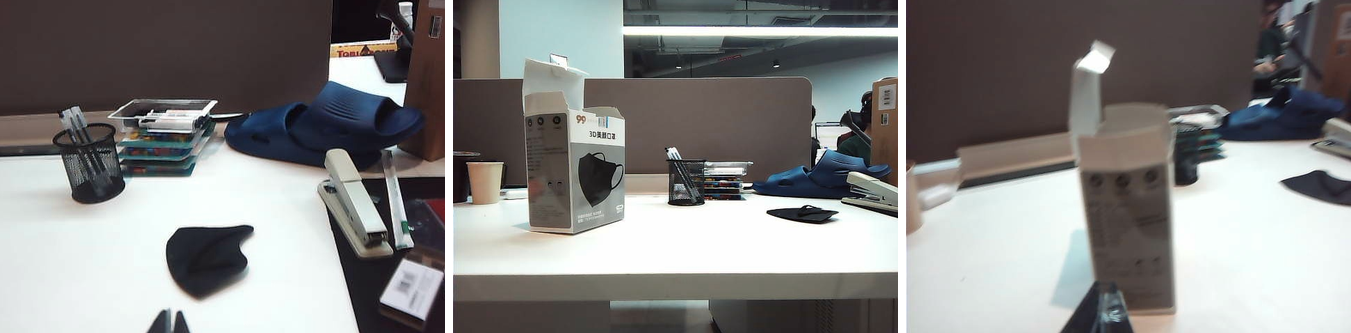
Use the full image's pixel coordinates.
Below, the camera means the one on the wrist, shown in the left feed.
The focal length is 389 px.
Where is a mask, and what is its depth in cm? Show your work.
Pixel: (207, 260)
Edge pixels: (167, 263), (247, 261)
Size in the image = sqrt((247 - 167)^2 + (263 - 261)^2) = 80 px
Actual size: about 9.3 cm
Depth = focal length * actual size / size in the image = 389 * 9.3 / 80 = 45.2 cm
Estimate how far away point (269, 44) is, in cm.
74.0
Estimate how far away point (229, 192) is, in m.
0.581
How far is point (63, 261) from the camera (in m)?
0.479
